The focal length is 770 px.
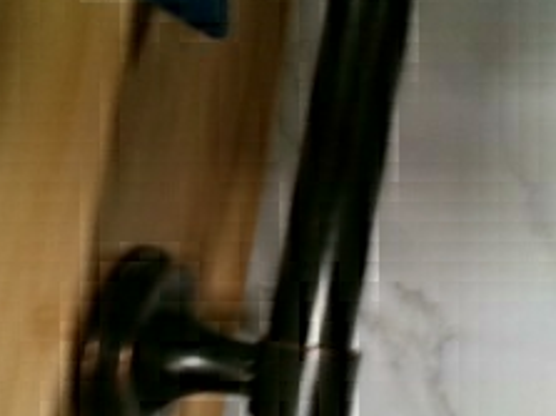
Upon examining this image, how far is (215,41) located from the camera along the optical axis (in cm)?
22.2

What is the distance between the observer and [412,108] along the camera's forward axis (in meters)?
0.27

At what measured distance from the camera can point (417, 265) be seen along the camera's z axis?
0.26m

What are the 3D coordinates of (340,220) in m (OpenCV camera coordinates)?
(0.015, 0.003, 0.180)

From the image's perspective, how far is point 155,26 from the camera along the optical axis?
0.598 ft

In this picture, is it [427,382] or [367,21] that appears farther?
[427,382]

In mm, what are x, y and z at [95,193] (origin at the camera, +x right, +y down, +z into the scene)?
(-36, -3, 151)

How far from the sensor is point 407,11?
190 millimetres

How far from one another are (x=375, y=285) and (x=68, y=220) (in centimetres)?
14.0

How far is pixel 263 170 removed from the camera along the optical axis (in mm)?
274

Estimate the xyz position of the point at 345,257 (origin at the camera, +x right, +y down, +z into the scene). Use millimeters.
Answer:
(16, 12, 180)

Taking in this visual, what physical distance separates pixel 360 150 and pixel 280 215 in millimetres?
94

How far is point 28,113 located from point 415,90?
6.01 inches

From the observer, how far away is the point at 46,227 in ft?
0.50

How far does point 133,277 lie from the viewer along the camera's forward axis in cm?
17.9

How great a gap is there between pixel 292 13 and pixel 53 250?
15.8 cm

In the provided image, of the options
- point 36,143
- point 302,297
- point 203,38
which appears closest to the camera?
point 36,143

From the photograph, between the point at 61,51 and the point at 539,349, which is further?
the point at 539,349

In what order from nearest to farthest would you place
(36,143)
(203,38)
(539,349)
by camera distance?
(36,143) < (203,38) < (539,349)

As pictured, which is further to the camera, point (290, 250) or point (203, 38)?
point (203, 38)

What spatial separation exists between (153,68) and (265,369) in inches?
3.01

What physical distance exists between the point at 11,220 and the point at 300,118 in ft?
0.46

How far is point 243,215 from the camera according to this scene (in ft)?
0.87
